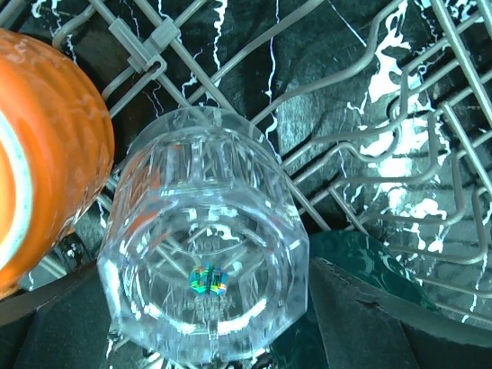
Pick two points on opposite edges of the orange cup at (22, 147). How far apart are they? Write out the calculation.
Actual size ≈ 8.4 cm
Opposite edges: (22, 35), (22, 275)
Size in pixels = 275 − 35 = 240 px
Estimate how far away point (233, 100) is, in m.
0.178
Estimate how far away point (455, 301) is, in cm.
24.3
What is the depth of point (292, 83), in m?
0.176
